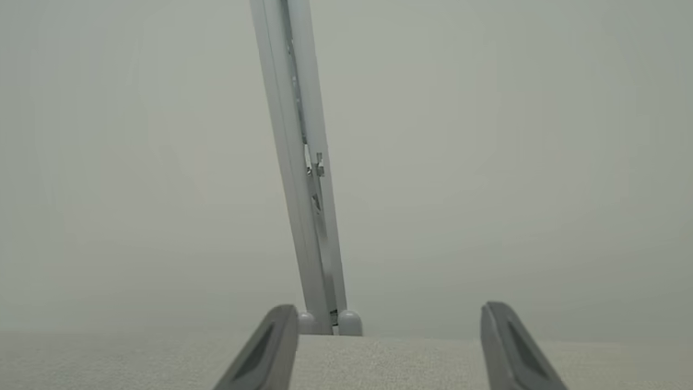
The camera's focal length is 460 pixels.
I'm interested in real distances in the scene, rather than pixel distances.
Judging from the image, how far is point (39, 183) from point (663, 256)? Close to 0.997 meters.
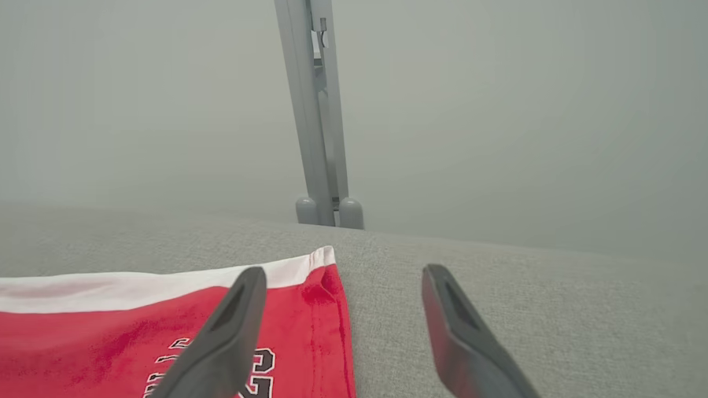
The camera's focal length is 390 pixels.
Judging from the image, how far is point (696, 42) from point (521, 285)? Close to 0.362 meters.
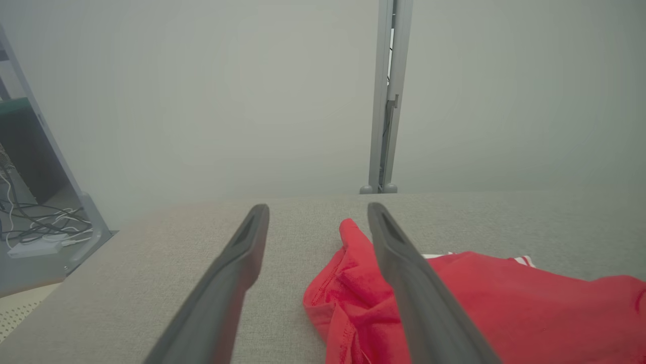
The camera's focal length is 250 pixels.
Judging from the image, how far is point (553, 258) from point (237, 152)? Close to 0.722 meters.
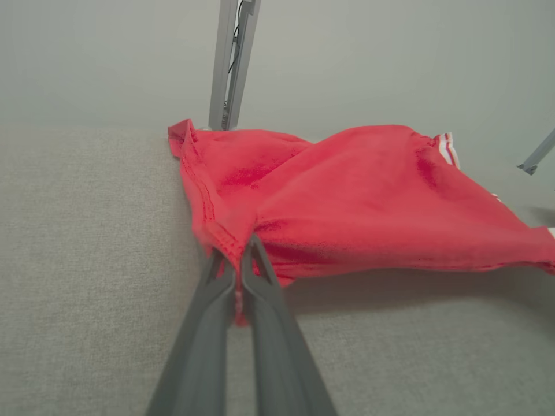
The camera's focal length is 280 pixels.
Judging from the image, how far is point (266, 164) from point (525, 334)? Close to 0.244 meters.
